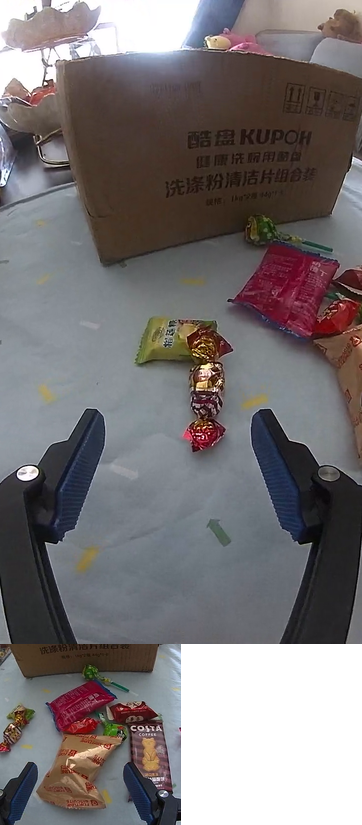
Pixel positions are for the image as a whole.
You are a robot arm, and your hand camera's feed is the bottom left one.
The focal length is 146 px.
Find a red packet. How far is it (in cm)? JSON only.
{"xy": [81, 705], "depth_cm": 17.2}
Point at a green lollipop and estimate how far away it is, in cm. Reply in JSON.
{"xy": [92, 673], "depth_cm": 20.7}
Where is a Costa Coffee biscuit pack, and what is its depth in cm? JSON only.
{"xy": [148, 750], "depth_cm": 13.9}
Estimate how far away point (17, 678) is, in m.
0.26
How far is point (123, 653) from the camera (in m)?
0.19
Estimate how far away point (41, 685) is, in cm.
23.3
